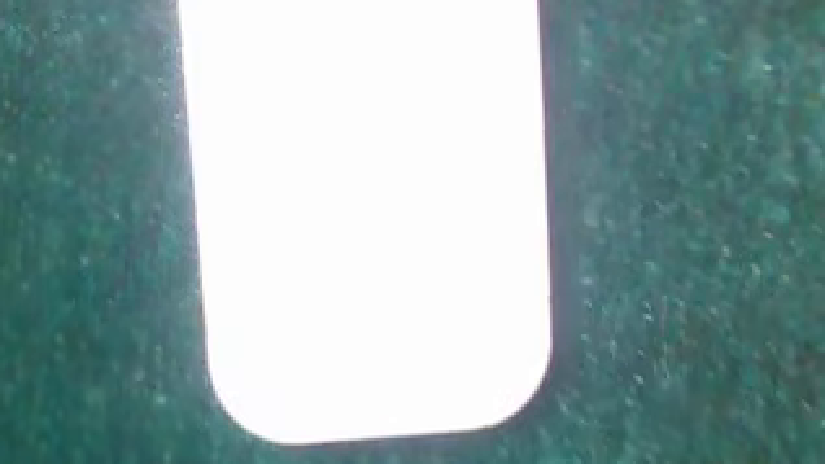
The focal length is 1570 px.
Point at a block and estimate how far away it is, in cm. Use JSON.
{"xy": [367, 110], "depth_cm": 29.8}
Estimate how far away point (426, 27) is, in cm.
29.8
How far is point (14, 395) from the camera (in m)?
0.309
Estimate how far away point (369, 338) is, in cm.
30.0
